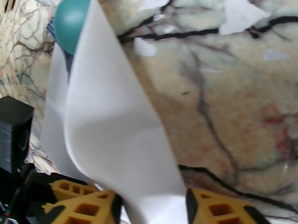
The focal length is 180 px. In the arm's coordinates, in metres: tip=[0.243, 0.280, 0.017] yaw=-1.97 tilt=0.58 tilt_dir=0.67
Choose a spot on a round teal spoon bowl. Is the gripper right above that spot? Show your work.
Round teal spoon bowl: at (70, 26)
Going straight down, the gripper lands at: (162, 179)
Offset right in the image ≈ -0.064 m
Offset up in the image ≈ 0.087 m
Image right, in the arm's axes = (cos(yaw), sin(yaw)) = (cos(-1.97), sin(-1.97)) = (-0.389, -0.921)
Image up, in the arm's axes = (-sin(yaw), cos(yaw)) = (0.921, -0.389)
Move = offset right × image right + offset up × image up = -0.064 × (-0.389, -0.921) + 0.087 × (0.921, -0.389) = (0.105, 0.025) m
New position = tip + move = (0.243, 0.280) + (0.105, 0.025) = (0.348, 0.305) m
Distance to move = √(0.105² + 0.025²) = 0.108 m
Lined up (within 0.02 m)? 0.108 ≥ 0.02, so no
